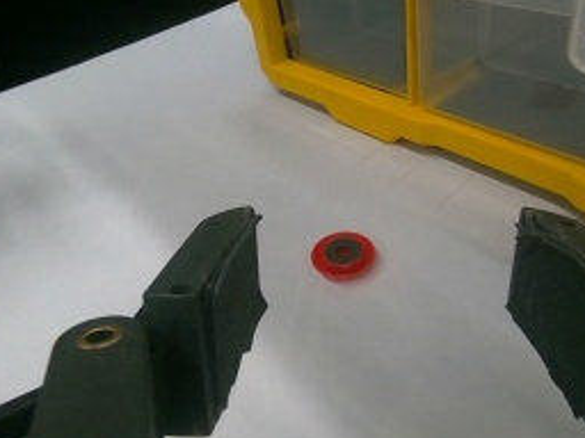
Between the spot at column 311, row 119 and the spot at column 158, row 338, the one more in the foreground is the spot at column 158, row 338.
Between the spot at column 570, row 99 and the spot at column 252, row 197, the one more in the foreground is the spot at column 570, row 99.
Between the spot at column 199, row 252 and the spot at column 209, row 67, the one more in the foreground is the spot at column 199, row 252.
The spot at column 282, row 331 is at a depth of 20.5 cm.
